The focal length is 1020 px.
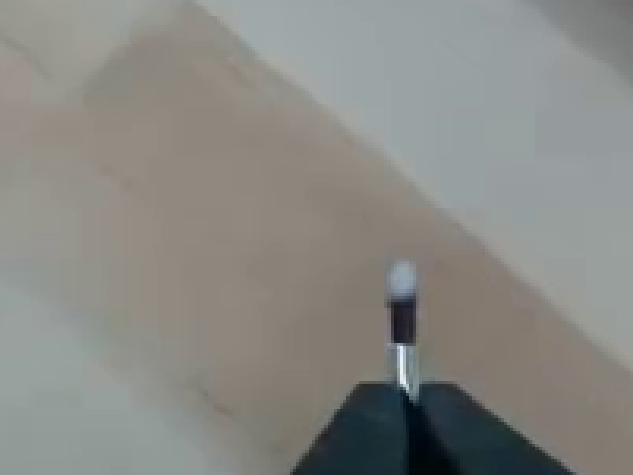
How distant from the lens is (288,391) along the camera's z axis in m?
0.13

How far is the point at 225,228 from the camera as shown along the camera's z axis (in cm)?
13.6

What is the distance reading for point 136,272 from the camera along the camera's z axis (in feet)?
0.44

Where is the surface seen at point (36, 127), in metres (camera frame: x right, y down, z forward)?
(-0.037, -0.015, 0.138)

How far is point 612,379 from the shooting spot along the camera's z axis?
13.2 cm

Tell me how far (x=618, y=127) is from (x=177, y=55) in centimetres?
6.1

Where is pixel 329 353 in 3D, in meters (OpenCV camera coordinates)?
(0.002, 0.015, 0.132)

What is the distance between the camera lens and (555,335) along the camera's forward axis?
0.13 meters

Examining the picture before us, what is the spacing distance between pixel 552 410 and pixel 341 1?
6.3 centimetres

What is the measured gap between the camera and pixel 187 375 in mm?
131

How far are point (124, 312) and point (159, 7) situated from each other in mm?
43

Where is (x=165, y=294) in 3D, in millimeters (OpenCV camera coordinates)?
(-20, 7, 133)

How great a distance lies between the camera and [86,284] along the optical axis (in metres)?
0.13

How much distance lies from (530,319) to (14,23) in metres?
0.08

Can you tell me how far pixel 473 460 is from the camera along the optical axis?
0.09 metres

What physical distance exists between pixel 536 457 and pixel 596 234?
0.06 m

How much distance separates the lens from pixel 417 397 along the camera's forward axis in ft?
0.33

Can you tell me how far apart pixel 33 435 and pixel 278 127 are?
0.05 metres
